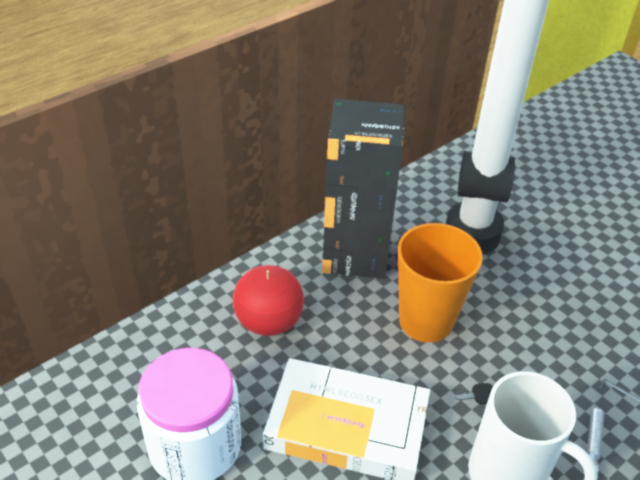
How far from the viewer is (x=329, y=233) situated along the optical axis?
86.2cm

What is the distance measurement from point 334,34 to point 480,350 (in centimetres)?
59.6

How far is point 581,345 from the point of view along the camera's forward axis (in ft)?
2.768

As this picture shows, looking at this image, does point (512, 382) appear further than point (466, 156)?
No

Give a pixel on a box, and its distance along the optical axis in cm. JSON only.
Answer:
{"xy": [347, 420], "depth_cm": 73.5}

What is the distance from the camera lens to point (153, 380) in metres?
0.673

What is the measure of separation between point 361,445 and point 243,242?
2.260 ft

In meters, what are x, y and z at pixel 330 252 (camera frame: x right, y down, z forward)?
(0.012, 0.014, 0.882)

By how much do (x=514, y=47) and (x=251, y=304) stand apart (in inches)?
14.38

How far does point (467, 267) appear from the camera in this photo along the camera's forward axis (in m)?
0.814

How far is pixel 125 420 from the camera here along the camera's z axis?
76.0 cm

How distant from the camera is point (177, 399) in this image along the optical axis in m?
0.660

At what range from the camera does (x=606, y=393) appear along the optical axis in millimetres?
800

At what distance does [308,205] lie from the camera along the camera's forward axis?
1423 millimetres

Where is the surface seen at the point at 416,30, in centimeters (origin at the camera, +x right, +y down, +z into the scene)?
(16.7, -36.2, 133.9)

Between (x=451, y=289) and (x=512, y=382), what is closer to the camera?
(x=512, y=382)

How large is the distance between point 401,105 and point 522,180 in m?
0.298

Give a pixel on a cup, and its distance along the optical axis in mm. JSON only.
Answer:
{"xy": [438, 261], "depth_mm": 841}

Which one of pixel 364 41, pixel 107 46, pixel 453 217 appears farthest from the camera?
pixel 107 46
